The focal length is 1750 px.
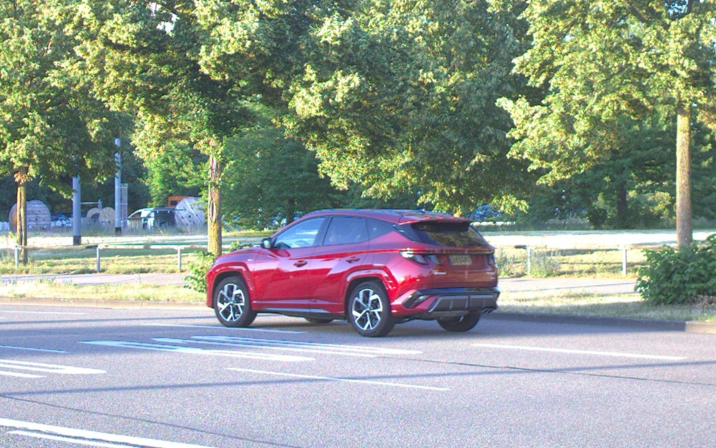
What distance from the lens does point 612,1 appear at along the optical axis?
2672 cm

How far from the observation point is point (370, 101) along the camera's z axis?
34669 millimetres

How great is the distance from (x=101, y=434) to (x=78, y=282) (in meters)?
26.0

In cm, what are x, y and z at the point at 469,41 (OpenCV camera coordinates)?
(245, -397, 3850)

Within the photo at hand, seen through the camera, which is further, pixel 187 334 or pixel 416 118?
pixel 416 118

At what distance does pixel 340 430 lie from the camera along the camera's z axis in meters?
12.5

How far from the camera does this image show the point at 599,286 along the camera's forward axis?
110 feet

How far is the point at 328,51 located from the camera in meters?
32.2

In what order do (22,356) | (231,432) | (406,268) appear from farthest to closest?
(406,268), (22,356), (231,432)

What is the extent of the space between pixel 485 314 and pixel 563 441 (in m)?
10.4

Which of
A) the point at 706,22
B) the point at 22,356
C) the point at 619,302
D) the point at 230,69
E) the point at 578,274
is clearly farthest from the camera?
the point at 578,274

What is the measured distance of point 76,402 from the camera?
14.3m

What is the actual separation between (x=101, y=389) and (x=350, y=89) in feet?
56.5

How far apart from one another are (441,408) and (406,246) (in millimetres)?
8480

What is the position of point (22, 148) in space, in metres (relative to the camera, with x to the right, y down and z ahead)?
(-8.65, -1.93, 45.13)

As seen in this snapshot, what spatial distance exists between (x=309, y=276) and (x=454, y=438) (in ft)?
37.8

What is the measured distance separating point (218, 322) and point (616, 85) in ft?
23.0

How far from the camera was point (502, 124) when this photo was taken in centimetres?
3782

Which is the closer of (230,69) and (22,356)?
(22,356)

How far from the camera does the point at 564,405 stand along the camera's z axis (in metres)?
14.4

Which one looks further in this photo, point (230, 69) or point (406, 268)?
point (230, 69)

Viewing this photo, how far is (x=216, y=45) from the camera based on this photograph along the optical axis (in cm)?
3218

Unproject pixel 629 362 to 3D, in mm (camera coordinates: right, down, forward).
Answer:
(2900, 1465, 18762)
